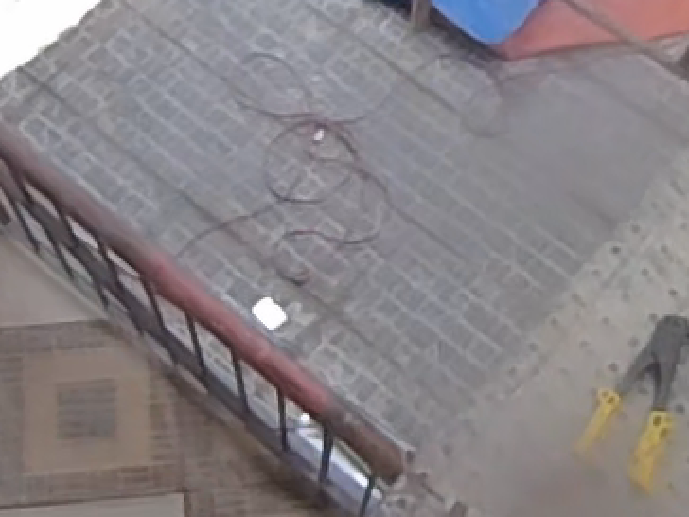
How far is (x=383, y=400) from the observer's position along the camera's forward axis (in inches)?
100.50

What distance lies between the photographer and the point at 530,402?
1.584 m

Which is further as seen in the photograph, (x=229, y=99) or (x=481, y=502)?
(x=229, y=99)

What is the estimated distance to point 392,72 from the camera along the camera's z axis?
289.8cm

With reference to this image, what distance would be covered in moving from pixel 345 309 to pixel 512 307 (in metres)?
0.396

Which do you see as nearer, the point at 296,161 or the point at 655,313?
the point at 655,313

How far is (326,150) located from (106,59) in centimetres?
63.6

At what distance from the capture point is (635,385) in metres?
1.568

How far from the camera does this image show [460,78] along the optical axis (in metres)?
2.890

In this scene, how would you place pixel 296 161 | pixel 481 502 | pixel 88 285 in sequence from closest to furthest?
pixel 481 502 → pixel 88 285 → pixel 296 161

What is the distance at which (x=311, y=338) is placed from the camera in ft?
8.495

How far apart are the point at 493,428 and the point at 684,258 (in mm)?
401

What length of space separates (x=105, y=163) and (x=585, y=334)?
1.529 meters

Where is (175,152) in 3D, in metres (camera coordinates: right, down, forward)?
(-0.429, -0.268, 2.772)

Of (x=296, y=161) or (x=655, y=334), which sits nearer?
(x=655, y=334)

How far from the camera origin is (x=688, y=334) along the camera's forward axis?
1603 millimetres

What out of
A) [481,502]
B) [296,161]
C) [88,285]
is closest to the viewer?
[481,502]

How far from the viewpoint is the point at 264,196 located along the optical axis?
272.7 cm

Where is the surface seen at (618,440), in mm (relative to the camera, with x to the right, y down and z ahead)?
(381, 253, 1521)

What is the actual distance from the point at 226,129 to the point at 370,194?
0.404 m

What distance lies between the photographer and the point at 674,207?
5.586 feet

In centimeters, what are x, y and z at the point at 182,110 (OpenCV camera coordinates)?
(-41.1, -37.5, 278.5)

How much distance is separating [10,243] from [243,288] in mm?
544
